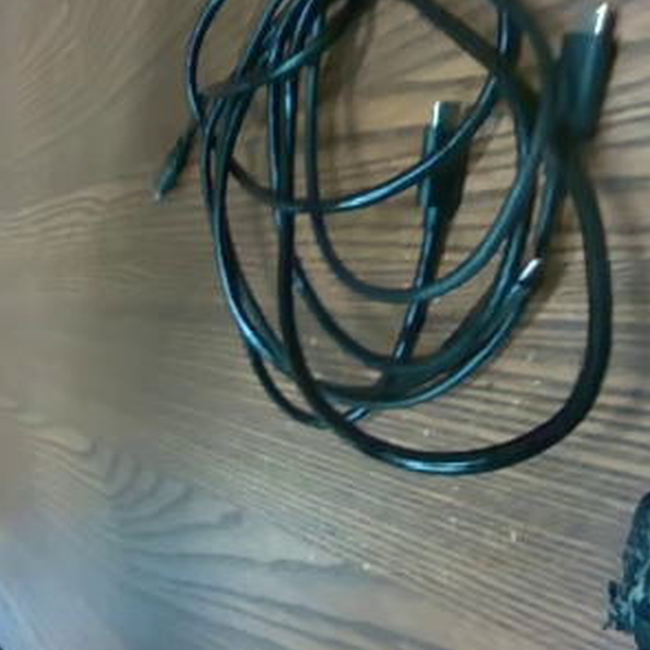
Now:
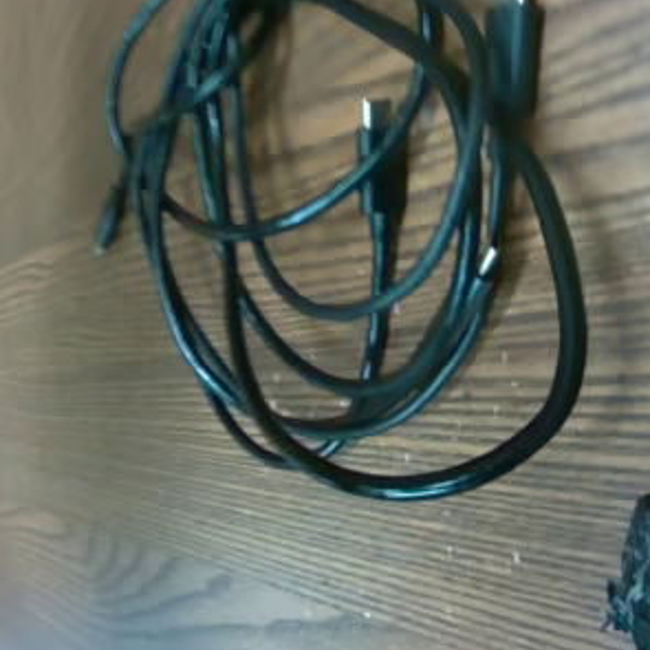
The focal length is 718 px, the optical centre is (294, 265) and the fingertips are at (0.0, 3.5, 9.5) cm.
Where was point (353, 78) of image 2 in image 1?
[426, 75]
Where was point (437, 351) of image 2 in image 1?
[469, 342]
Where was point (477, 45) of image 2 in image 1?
[549, 66]
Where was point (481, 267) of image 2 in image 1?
[522, 274]
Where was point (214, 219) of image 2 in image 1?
[277, 189]
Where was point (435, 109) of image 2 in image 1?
[500, 118]
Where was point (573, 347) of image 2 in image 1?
[597, 358]
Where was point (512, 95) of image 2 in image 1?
[575, 119]
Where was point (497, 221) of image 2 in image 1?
[543, 233]
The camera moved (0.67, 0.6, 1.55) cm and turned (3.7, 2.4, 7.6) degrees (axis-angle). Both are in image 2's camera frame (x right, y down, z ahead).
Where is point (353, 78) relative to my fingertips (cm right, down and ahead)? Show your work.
Match in image 1: (426, 75)
Lens distortion: small
Without the rotation = (426, 75) rotated by (-3.7, -2.4, -7.6) degrees = (371, 111)
Disparity in y = 111 - 78 = 33 px
Pixels from centre = 111 - 265 = -154 px
Depth = (focal length * move down - pixels from centre * move ahead) / disparity = (718 * 0.6 - (-154) * 1.55) / 33 = (430.8 - (-238.7)) / 33 = 669.5 / 33 = 20.3 cm
Right of the camera = (x - centre x) * depth / focal length = (353 - 294) * 20.3 / 718 = 1.7 cm
Down from the camera = (y - centre y) * depth / focal length = (78 - 265) * 20.3 / 718 = -5.3 cm
From the fingertips = (right, down, depth) - fingertips = (1.7, -5.3, 20.3) - (0.0, 3.5, 9.5) = (1.7, -8.8, 10.8) cm
Is that point where the fingertips would close? no
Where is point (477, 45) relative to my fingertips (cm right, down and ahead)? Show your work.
Match in image 1: (549, 66)
Lens distortion: small
Without the rotation = (549, 66) rotated by (-3.7, -2.4, -7.6) degrees = (487, 88)
Disparity in y = 88 - 45 = 43 px
Pixels from centre = 88 - 265 = -177 px
Depth = (focal length * move down - pixels from centre * move ahead) / disparity = (718 * 0.6 - (-177) * 1.55) / 43 = (430.8 - (-274.35)) / 43 = 705.15 / 43 = 16.4 cm
Right of the camera = (x - centre x) * depth / focal length = (477 - 294) * 16.4 / 718 = 4.2 cm
Down from the camera = (y - centre y) * depth / focal length = (45 - 265) * 16.4 / 718 = -5.0 cm
From the fingertips = (right, down, depth) - fingertips = (4.2, -5.0, 16.4) - (0.0, 3.5, 9.5) = (4.2, -8.5, 6.9) cm
Is that point where the fingertips would close? no
